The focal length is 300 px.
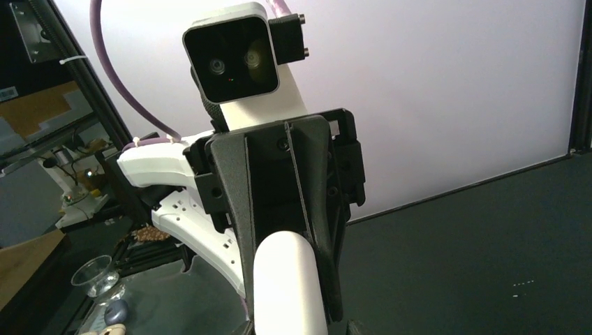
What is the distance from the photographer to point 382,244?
0.63m

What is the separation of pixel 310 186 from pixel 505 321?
459 mm

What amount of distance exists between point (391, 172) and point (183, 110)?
0.51 meters

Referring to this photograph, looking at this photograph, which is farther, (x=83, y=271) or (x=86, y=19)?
(x=83, y=271)

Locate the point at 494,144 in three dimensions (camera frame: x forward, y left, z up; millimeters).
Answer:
(735, -495, 58)

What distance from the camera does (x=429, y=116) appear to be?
0.69m

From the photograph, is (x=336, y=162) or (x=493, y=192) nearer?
(x=336, y=162)

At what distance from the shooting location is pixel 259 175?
0.571ft

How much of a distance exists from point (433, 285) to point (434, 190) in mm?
328

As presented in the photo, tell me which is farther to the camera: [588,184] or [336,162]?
[588,184]

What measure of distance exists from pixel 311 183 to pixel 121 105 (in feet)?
2.06

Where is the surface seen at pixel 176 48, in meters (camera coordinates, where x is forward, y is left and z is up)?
(0.595, 0.229, 0.238)

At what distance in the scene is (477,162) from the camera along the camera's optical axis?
753mm

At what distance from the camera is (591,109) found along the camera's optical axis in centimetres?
68.5

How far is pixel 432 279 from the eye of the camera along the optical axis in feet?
1.71

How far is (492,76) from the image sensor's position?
66.3cm

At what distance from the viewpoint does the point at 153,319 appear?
2.062ft

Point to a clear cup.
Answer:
[94, 276]

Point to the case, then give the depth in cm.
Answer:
(287,279), 10.4 cm
